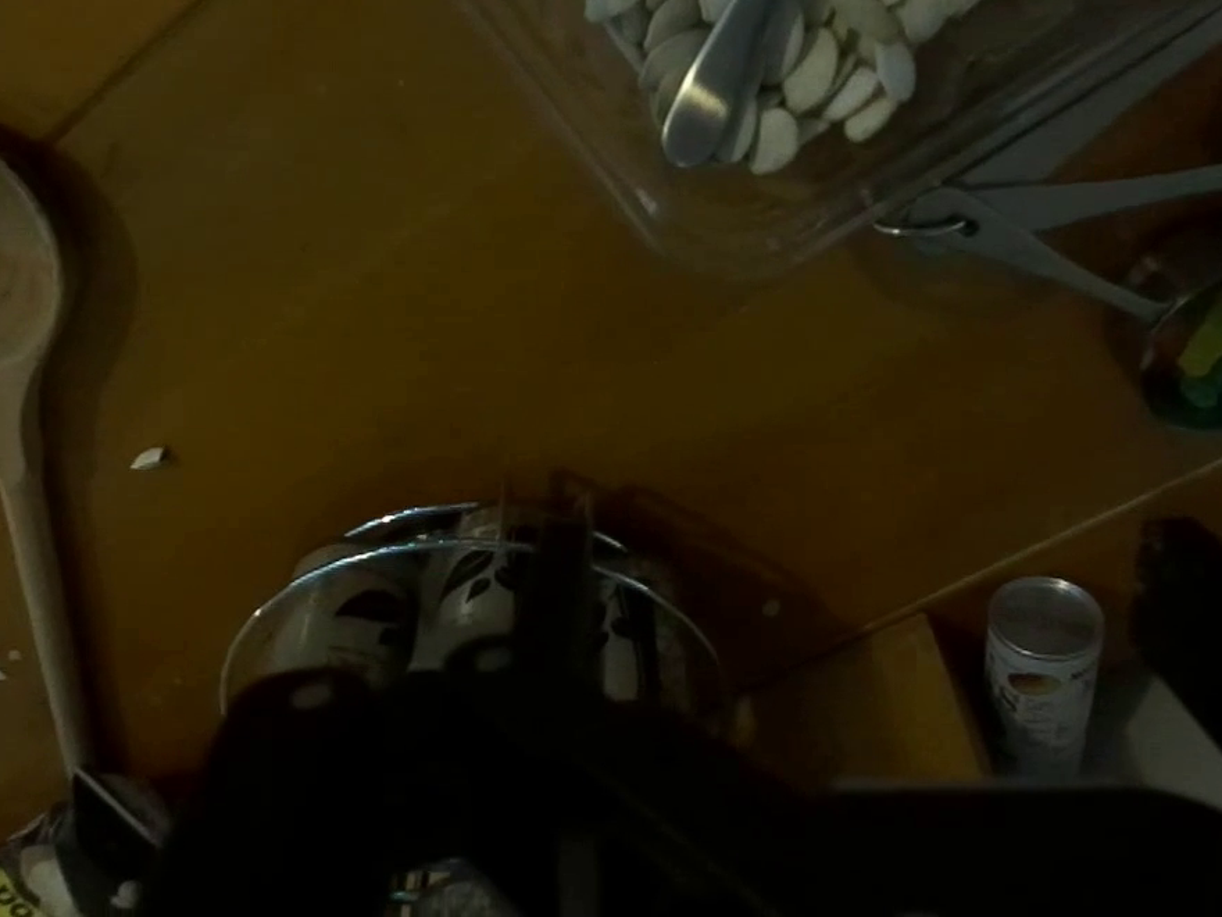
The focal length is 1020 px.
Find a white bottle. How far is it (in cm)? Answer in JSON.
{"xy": [1042, 675], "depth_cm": 36.3}
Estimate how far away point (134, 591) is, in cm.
37.3
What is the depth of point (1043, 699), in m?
0.37
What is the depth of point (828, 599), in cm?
39.1
